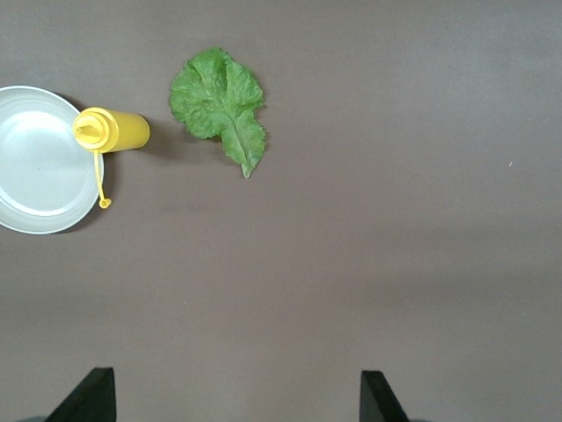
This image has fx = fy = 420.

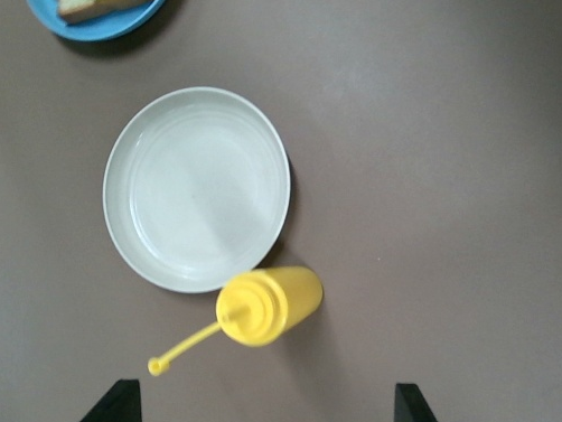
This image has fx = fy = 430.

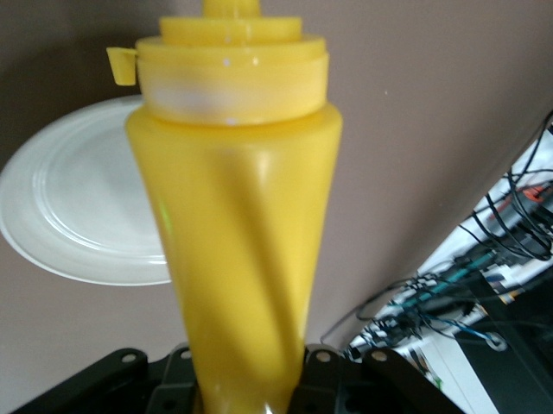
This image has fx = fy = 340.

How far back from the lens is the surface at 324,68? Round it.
Roughly 23cm.
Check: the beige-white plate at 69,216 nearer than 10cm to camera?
no
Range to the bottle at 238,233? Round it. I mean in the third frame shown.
It's roughly 9cm from the lens.
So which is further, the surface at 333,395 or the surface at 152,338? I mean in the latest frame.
I'd go with the surface at 152,338.
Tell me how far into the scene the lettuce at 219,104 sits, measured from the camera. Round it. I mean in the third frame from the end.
The depth is 57cm.
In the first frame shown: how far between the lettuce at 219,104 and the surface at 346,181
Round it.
About 21cm apart.
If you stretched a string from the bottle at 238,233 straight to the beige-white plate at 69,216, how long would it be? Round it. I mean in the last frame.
Roughly 22cm.
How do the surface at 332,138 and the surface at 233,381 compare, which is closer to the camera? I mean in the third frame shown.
The surface at 233,381 is closer.
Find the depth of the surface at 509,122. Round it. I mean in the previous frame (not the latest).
It's 38cm away.
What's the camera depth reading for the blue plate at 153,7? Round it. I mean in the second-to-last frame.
Somewhere near 46cm.
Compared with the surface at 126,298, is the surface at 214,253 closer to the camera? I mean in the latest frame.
yes
